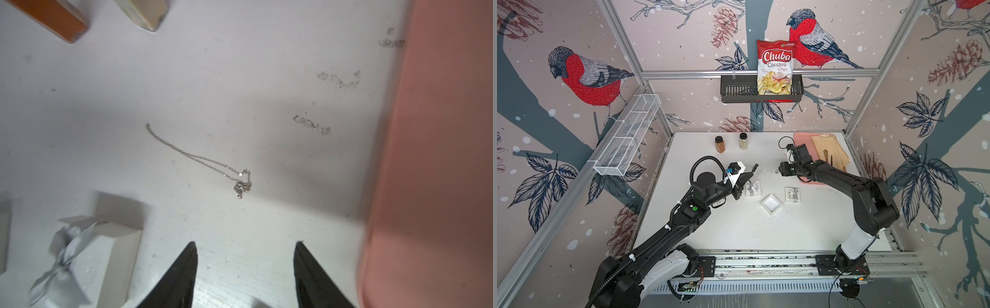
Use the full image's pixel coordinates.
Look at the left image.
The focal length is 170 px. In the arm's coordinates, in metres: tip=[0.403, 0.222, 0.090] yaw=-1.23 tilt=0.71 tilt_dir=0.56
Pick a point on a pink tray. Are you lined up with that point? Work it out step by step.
Pink tray: pixel (440, 160)
Spot straight below the gripper: (261, 226)
Offset right in the picture ≈ 0.157 m
Offset up in the picture ≈ 0.056 m
Picture right, in the arm's axes = (cos(yaw), sin(yaw)) = (cos(-1.23), sin(-1.23)) = (0.334, -0.942)
Picture up, in the arm's axes = (-sin(yaw), cos(yaw)) = (0.942, 0.334)
Move = offset right × picture right + offset up × picture up = 0.157 × (0.334, -0.942) + 0.056 × (0.942, 0.334) = (0.105, -0.129) m
Target = tip + move = (0.403, 0.222) + (0.105, -0.129) = (0.508, 0.093) m
Distance to move = √(0.105² + (-0.129)²) = 0.166 m
Lined up (within 0.02 m)? 0.166 ≥ 0.02, so no
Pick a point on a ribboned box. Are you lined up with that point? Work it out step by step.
Ribboned box: pixel (88, 256)
Spot straight below the gripper: (261, 226)
Offset right in the picture ≈ -0.159 m
Offset up in the picture ≈ -0.025 m
Picture right, in the arm's axes = (cos(yaw), sin(yaw)) = (cos(-1.23), sin(-1.23)) = (0.334, -0.942)
Picture up, in the arm's axes = (-sin(yaw), cos(yaw)) = (0.942, 0.334)
Move = offset right × picture right + offset up × picture up = -0.159 × (0.334, -0.942) + (-0.025) × (0.942, 0.334) = (-0.077, 0.141) m
Target = tip + move = (0.403, 0.222) + (-0.077, 0.141) = (0.326, 0.363) m
Distance to move = √((-0.077)² + 0.141²) = 0.161 m
Lined up (within 0.02 m)? 0.161 ≥ 0.02, so no
